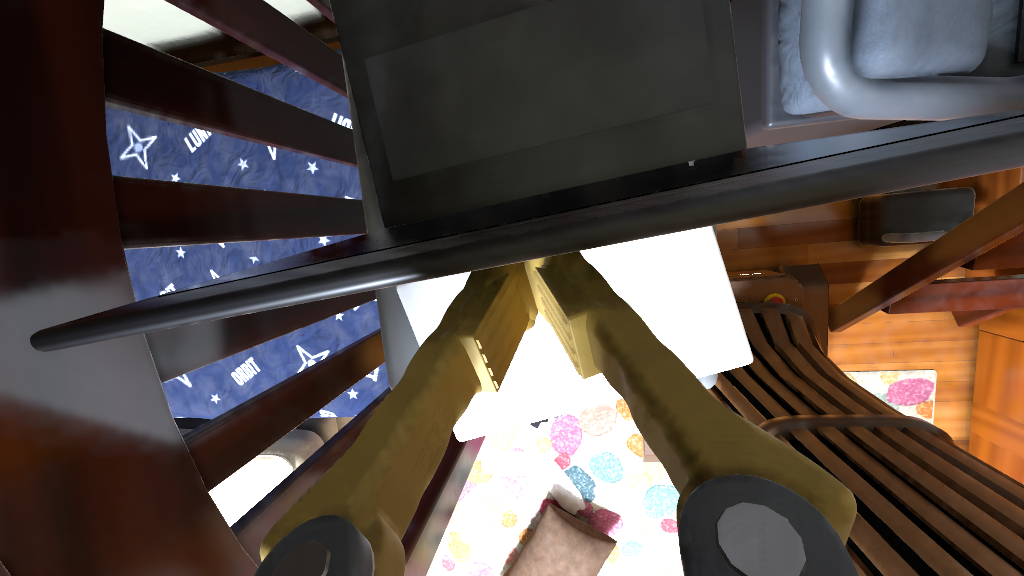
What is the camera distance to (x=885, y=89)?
1.562 feet

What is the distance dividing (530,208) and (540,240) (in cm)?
7.4

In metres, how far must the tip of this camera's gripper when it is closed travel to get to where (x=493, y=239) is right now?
0.04

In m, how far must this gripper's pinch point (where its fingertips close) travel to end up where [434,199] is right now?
0.23

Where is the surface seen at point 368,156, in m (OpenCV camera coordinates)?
(-0.124, -0.113, 0.343)

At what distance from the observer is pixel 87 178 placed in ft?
0.71

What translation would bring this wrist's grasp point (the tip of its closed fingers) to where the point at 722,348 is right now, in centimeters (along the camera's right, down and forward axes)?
(15.1, 5.0, 16.4)

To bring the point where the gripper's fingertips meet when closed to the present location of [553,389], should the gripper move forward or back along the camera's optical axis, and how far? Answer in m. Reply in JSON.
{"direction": "forward", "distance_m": 0.190}

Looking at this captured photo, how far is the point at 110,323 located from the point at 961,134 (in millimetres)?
220

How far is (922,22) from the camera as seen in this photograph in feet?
1.44

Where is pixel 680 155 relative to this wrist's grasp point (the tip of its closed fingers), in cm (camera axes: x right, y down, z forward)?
(12.2, -9.7, 16.8)

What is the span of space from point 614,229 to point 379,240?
0.12 meters

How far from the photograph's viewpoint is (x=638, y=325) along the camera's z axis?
8.8 cm

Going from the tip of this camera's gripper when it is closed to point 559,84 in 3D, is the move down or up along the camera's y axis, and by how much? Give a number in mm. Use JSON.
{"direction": "up", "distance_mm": 153}

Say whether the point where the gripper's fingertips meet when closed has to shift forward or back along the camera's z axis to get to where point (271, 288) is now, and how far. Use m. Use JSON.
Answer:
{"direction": "back", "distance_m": 0.032}

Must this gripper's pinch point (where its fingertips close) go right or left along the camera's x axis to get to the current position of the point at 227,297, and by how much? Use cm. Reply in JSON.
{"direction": "left", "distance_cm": 8.3}

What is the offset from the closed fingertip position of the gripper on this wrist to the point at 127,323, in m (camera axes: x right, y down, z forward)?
(-0.115, 0.014, -0.023)

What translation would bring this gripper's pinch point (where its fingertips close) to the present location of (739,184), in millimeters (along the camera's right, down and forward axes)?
(44, -19, -46)

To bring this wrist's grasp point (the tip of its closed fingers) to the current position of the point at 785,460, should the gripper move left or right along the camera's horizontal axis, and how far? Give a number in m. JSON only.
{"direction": "right", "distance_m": 0.032}

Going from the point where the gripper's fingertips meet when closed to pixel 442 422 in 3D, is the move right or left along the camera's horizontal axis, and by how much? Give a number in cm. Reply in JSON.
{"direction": "left", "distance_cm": 2.3}
